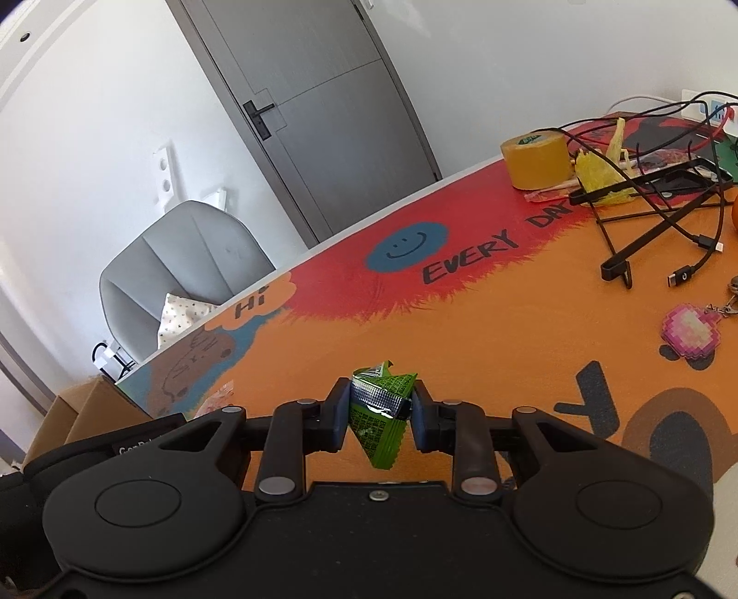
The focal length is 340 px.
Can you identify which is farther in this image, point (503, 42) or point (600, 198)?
point (503, 42)

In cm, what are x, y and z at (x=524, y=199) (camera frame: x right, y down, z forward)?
(15.3, -10.9, 32.8)

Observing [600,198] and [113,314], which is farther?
[113,314]

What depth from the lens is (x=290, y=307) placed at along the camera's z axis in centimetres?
36.4

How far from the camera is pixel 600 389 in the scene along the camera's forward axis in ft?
0.494

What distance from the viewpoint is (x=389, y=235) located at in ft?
1.293

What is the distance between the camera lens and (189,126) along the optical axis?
136.3cm

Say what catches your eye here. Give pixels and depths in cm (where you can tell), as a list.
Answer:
- green snack packet [381,424]: 12.0 cm
- black wire stand [655,217]
- cardboard box [88,410]
- pink pixel keychain [690,334]

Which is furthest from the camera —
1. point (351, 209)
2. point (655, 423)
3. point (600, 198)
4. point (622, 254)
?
point (351, 209)

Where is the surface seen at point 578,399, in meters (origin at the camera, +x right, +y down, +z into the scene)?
(0.104, 0.050, 0.154)

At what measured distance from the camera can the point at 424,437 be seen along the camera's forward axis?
0.093m

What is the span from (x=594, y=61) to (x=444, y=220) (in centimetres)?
54.6

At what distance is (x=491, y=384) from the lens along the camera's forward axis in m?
0.187

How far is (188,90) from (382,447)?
185.2 centimetres

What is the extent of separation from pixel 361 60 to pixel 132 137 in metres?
1.248

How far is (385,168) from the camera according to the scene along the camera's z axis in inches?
68.56

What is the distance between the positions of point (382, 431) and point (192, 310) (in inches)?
31.80

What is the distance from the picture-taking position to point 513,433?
85 mm
